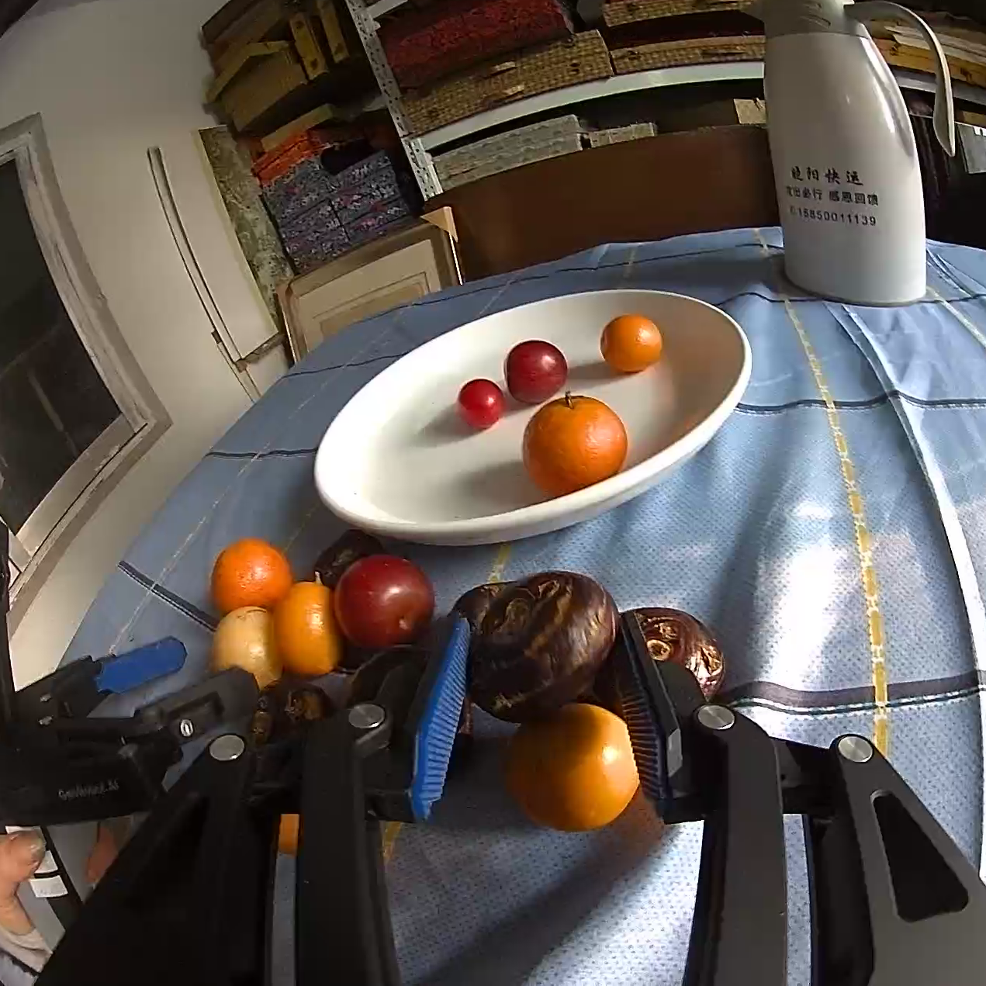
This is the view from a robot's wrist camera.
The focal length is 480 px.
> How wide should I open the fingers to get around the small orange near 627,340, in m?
0.037
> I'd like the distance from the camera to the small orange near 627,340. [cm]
26.8
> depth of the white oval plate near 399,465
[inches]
11.1
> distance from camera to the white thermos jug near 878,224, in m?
0.251
